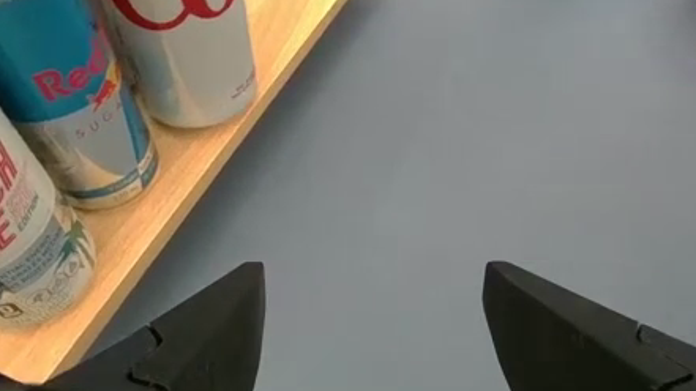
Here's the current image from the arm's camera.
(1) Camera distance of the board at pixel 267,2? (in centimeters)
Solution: 34.7 cm, roughly.
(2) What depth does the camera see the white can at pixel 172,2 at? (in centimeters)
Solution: Close to 20.9 cm.
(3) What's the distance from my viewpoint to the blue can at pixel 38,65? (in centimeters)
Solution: Maybe 17.3 cm.
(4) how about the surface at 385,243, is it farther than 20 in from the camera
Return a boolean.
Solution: false
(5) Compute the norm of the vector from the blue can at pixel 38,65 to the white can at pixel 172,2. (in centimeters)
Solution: Straight line: 6.2 cm.
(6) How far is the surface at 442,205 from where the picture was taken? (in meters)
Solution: 0.304 m, roughly.
